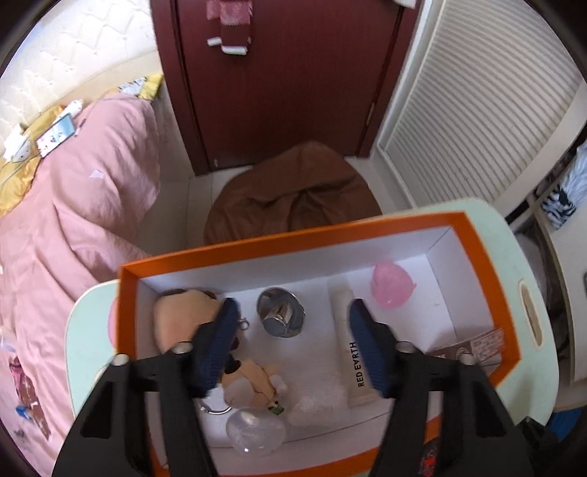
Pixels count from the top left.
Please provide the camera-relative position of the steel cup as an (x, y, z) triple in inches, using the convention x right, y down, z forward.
-0.3, 1.5, 5.0
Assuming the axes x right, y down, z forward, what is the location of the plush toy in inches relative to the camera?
-2.8, 1.7, 4.9
